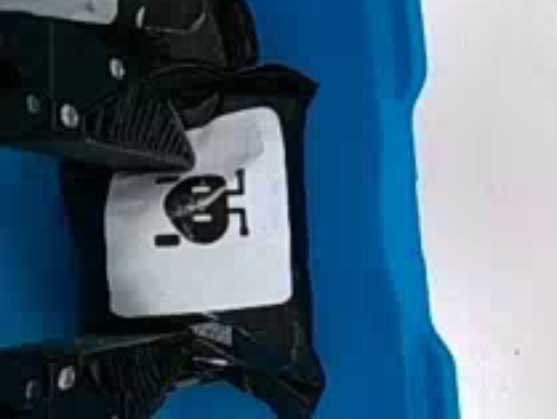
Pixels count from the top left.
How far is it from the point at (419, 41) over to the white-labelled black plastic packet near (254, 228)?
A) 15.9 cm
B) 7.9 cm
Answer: B)
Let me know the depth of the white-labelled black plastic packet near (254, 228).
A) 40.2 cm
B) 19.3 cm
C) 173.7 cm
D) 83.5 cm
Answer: B)
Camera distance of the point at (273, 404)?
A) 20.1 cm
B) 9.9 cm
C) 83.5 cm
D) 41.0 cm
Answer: A)
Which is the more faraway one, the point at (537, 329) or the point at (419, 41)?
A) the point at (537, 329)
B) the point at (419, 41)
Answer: A)
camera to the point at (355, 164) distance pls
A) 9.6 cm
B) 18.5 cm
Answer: B)
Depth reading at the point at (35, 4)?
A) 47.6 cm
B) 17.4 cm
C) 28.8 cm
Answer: B)
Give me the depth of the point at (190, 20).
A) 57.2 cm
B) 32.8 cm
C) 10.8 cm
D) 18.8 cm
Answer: D)
